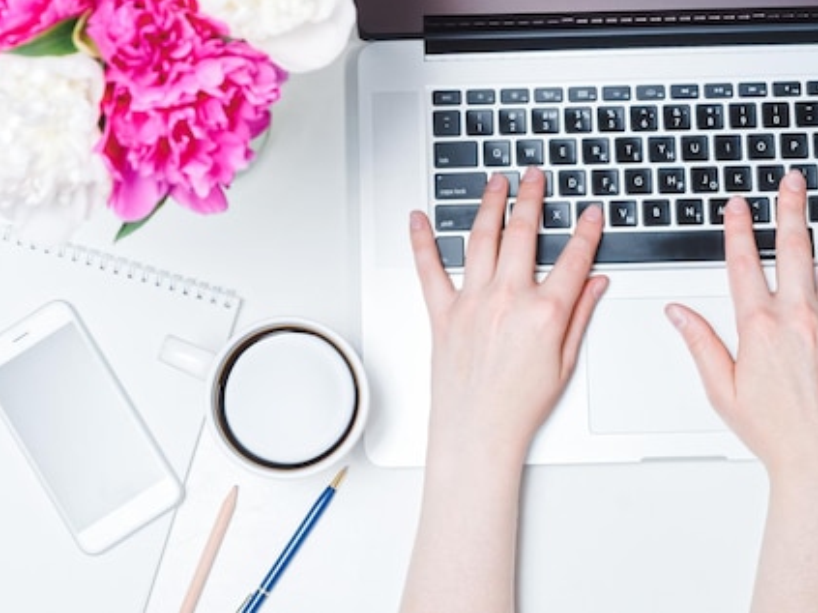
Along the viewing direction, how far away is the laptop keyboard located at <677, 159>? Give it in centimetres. Somewhere near 93.1cm.
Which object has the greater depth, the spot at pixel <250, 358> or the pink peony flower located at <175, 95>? The spot at pixel <250, 358> is further away.
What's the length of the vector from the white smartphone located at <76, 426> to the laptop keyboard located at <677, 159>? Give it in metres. approx 0.376m
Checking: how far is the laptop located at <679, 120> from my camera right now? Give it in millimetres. 934mm, roughly.
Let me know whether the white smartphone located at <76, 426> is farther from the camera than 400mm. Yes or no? yes
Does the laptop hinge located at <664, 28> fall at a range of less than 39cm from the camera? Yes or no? no
